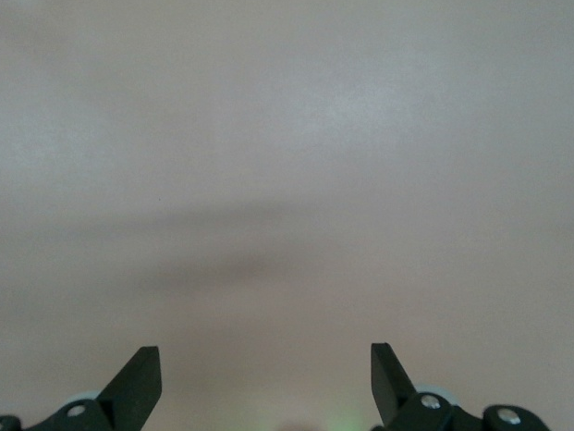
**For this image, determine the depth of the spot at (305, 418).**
~70.3 cm.

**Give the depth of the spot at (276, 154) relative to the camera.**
~60.9 cm.

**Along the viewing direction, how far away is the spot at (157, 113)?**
~60.2 cm.

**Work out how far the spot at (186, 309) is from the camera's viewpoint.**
~66.6 cm.

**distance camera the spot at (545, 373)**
~66.9 cm.

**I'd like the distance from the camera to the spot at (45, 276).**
~66.0 cm.

